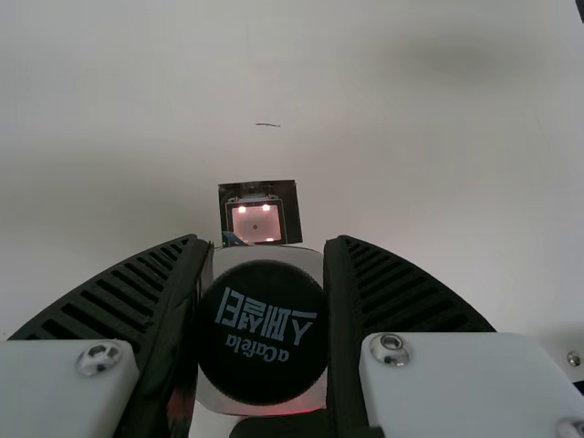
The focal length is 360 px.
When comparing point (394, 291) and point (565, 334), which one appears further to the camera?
point (565, 334)

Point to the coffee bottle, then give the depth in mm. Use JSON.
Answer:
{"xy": [261, 332], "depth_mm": 98}

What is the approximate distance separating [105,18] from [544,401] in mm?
423

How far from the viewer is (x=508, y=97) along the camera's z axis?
0.40 meters

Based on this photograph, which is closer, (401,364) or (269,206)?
(401,364)

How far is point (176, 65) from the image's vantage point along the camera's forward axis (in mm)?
345

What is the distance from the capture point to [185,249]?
0.11 meters

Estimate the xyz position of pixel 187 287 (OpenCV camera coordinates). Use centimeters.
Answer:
(-2.8, 2.0, 9.7)

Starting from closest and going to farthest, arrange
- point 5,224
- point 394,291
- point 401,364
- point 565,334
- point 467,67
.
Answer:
point 401,364 < point 394,291 < point 5,224 < point 565,334 < point 467,67

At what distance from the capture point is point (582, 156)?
40.3cm

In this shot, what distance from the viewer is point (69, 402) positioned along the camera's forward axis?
57 mm

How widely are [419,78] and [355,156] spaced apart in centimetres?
12.4

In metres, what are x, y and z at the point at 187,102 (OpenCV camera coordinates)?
(-0.100, -0.106, 0.338)

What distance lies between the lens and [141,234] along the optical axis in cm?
30.6

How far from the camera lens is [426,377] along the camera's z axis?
63 millimetres

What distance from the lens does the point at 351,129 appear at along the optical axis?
36.2 cm

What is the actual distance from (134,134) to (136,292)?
0.888 feet

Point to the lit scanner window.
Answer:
(255, 223)

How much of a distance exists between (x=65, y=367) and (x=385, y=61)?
403mm
